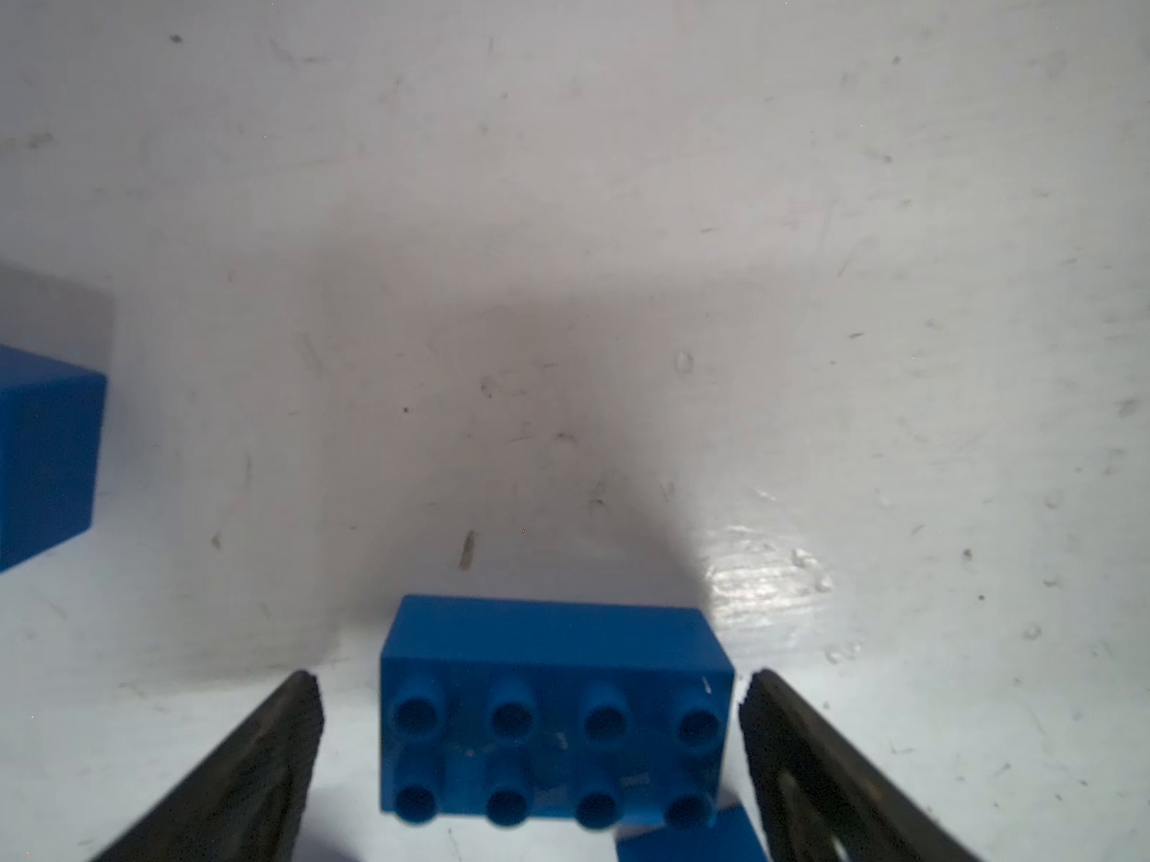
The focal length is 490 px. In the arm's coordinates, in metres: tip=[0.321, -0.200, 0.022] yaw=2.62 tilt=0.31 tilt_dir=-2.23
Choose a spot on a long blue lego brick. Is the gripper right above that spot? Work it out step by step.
Long blue lego brick: pixel (554, 715)
Spot straight below the gripper: (529, 692)
Gap right in the image ≈ 0.004 m
Gap up in the image ≈ 0.002 m
Image right, in the arm's axes = (cos(yaw), sin(yaw)) = (cos(2.62), sin(2.62)) = (-0.867, 0.498)
Image up, in the arm's axes = (-sin(yaw), cos(yaw)) = (-0.498, -0.867)
Move = gap right * image right + gap up * image up = 0.004 * (-0.867, 0.498) + 0.002 * (-0.498, -0.867) = (-0.004, 0.000) m
Target = tip + move = (0.321, -0.200) + (-0.004, 0.000) = (0.317, -0.200) m
Length of the move = sqrt((-0.004)^2 + 0.000^2) = 0.004 m
Lined up (within 0.02 m)? 0.004 < 0.02, so yes
